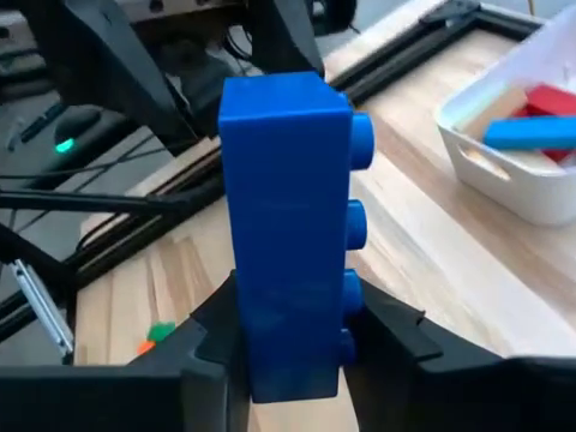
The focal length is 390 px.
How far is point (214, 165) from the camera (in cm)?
63.7
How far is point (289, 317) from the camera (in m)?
0.081
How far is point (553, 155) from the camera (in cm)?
35.5
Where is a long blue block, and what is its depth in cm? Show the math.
Position in the image: (535, 132)
Edges: (538, 118), (538, 149)
Size in the image = 149 − 118 = 31 px
True size ≈ 2.9 cm
Distance = focal length × true size ÷ size in the image = 390 × 2.9 ÷ 31 = 36.5 cm
